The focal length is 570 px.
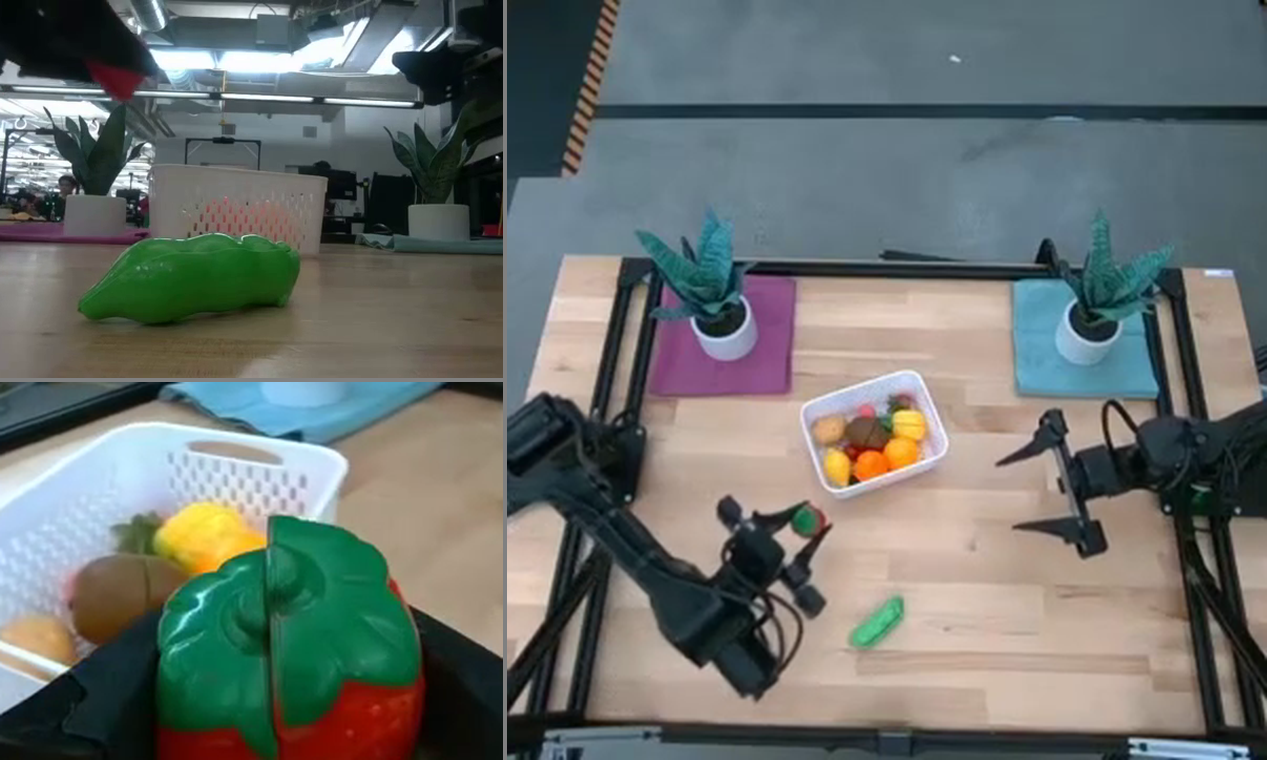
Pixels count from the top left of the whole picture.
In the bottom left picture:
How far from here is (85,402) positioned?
0.564 meters

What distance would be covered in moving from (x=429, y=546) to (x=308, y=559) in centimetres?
32.1

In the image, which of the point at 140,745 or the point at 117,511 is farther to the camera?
the point at 117,511

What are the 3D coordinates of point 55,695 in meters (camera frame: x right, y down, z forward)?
(-0.024, 0.015, 0.069)

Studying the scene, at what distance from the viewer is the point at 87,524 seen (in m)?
0.328

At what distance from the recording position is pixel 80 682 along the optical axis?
0.072 meters

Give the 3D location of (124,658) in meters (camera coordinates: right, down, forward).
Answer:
(-0.018, 0.012, 0.080)

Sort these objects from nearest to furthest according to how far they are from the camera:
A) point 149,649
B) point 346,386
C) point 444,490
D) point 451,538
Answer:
point 149,649
point 451,538
point 444,490
point 346,386

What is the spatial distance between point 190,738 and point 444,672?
35 mm

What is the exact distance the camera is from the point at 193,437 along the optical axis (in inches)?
13.71

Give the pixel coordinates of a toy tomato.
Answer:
(286, 674)

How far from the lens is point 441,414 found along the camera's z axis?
0.565 m

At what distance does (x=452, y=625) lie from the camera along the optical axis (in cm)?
32.7

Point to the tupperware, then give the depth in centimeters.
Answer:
(115, 536), 34.7 centimeters

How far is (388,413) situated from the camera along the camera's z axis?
1.862ft

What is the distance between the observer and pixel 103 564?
0.281 m

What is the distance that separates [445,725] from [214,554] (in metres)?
0.251
